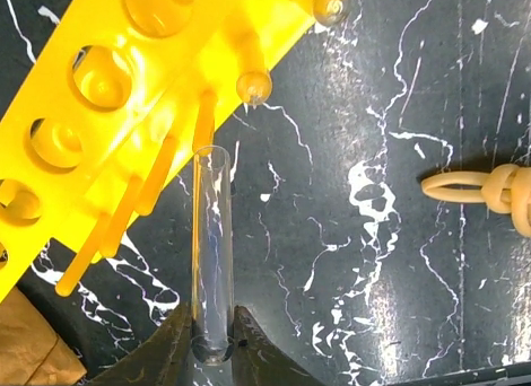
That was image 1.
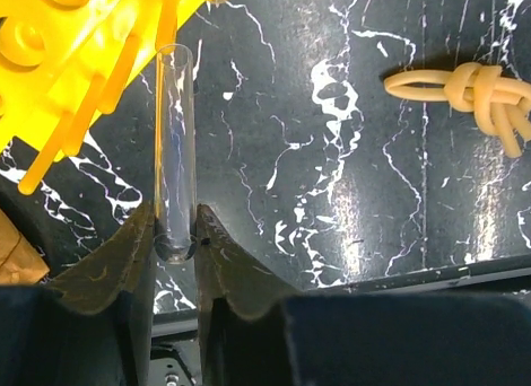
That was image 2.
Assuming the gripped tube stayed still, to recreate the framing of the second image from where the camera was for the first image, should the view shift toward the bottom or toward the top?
Toward the bottom
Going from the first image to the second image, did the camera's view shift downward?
Yes
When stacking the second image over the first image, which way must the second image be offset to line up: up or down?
Down
